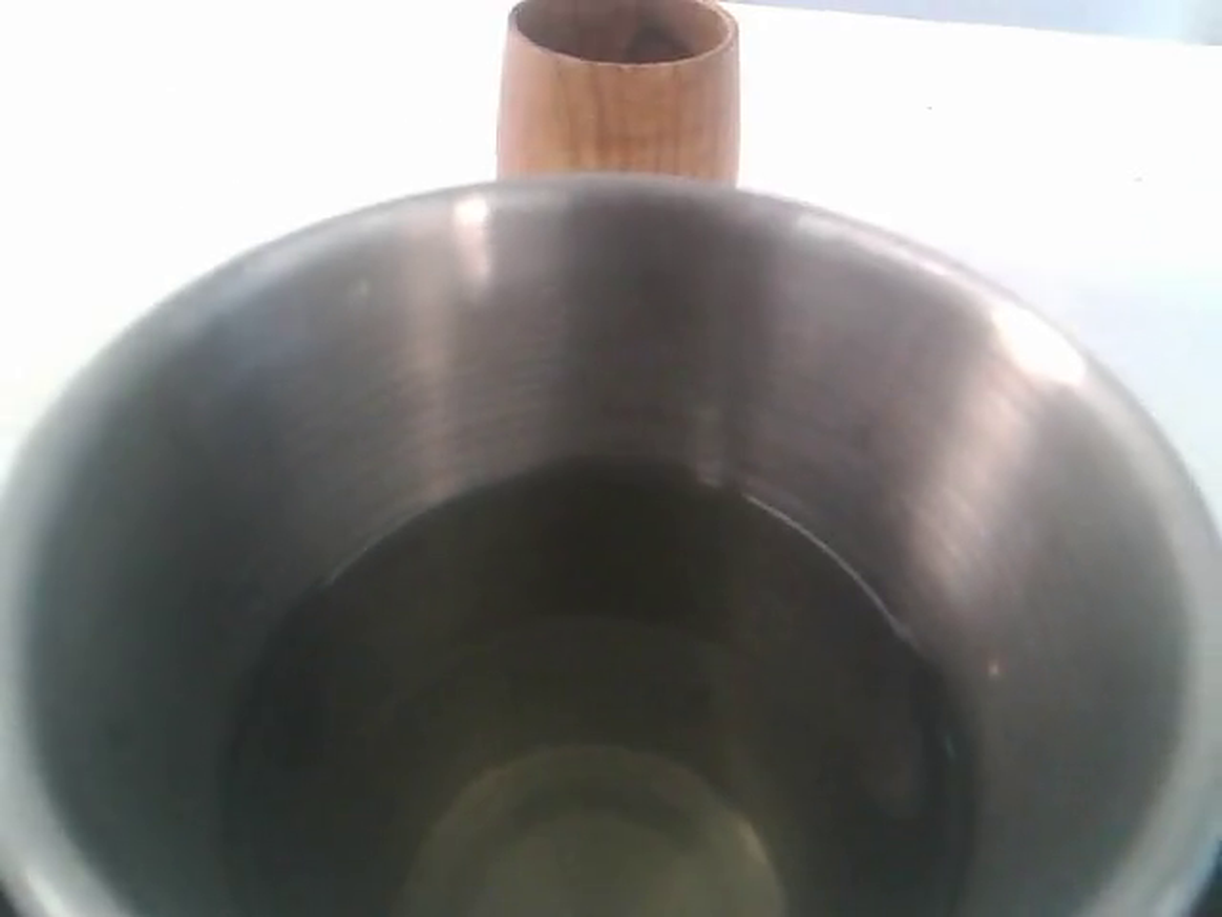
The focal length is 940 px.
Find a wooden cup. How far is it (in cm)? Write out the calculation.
Location: (613, 85)
Edges: (503, 90), (737, 90)
Apparent span = 737 − 503 = 234 px
True span ≈ 7.1 cm
Depth = focal length × true span ÷ apparent span = 940 × 7.1 ÷ 234 = 28.5 cm
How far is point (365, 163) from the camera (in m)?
0.37
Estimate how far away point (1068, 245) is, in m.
0.36
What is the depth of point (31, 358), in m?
0.27
